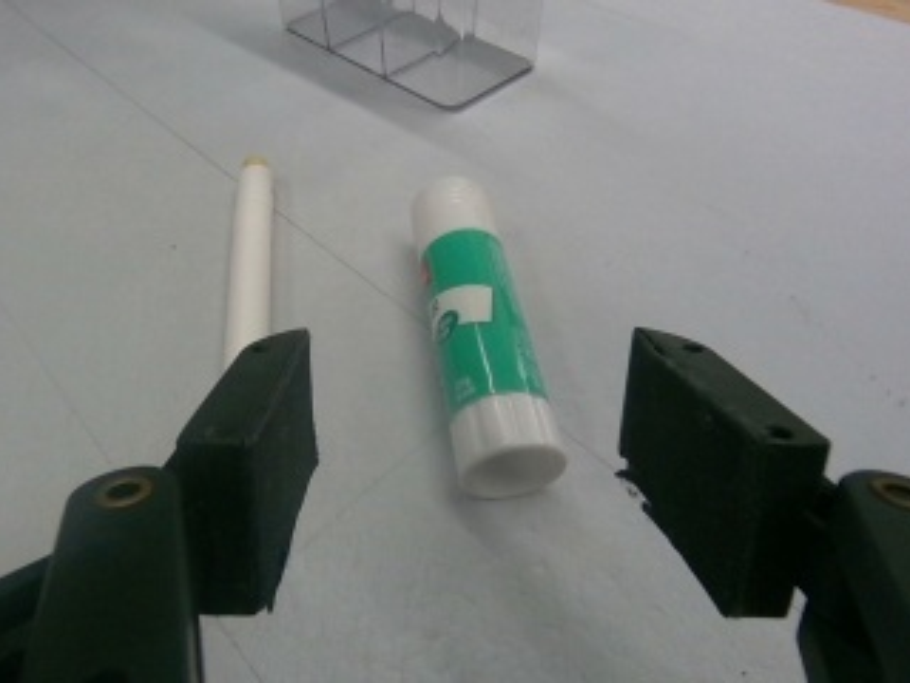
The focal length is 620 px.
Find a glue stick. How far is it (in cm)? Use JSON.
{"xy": [510, 453], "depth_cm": 13.5}
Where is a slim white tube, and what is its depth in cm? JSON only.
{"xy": [248, 277], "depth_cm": 18.9}
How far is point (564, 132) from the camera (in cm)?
24.9
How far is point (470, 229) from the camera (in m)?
0.177
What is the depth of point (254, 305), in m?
0.182
